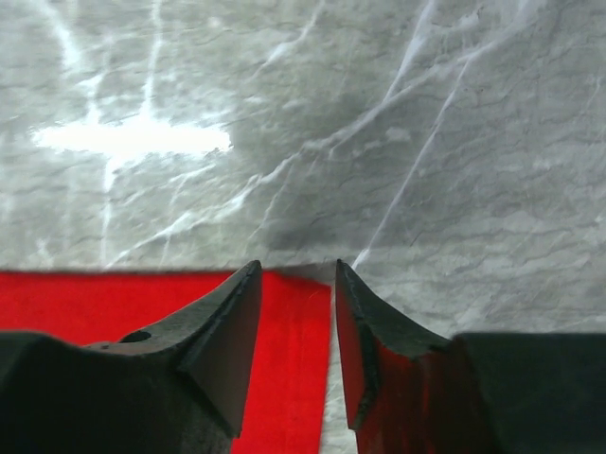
* **the surface at (412, 284) camera depth:** 7 in
* **depth of the surface at (374, 340):** 3 in
* **the surface at (103, 294) depth (from camera):** 7 in
